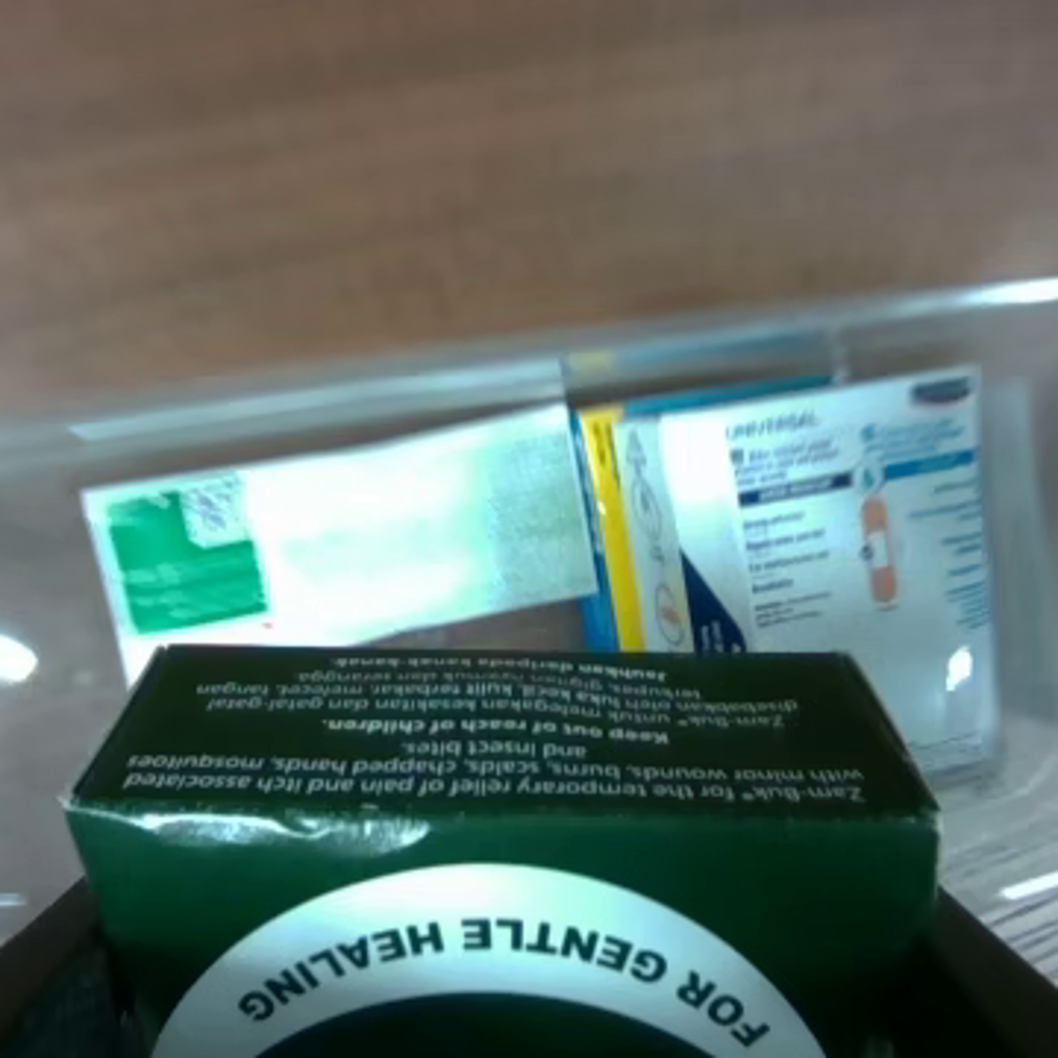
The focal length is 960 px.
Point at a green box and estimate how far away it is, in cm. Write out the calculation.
Location: (483, 853)
Endpoints: (80, 850), (936, 850)
Apparent span = 936 - 80 = 856 px
Actual span ≈ 6.0 cm
Distance from the camera = focal length * actual span / apparent span = 960 * 6.0 / 856 = 6.7 cm
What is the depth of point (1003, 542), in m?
0.315
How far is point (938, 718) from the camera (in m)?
0.229
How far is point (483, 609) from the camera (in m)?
0.247
